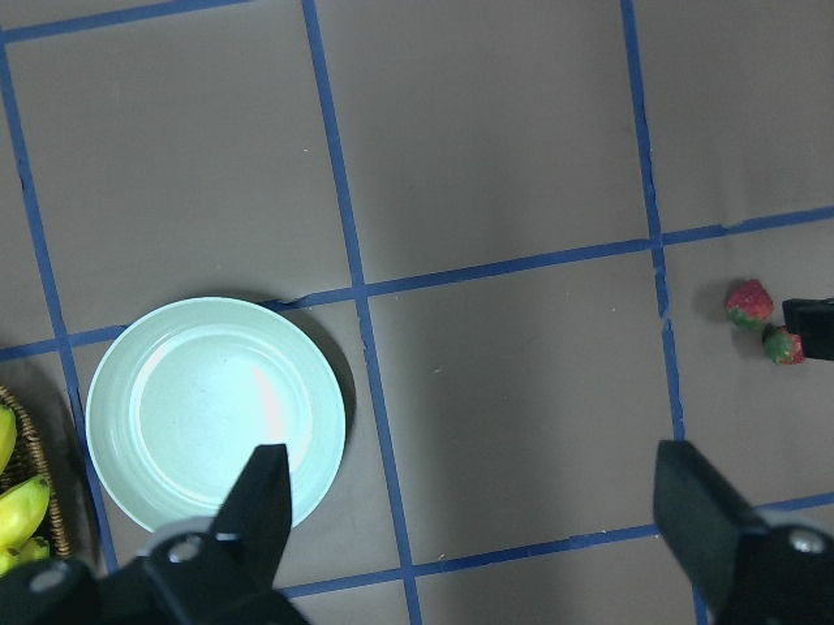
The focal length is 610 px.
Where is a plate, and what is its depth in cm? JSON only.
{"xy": [213, 378], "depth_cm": 46.4}
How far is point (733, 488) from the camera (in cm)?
12.1
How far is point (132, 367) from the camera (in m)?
0.454
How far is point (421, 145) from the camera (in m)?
0.458
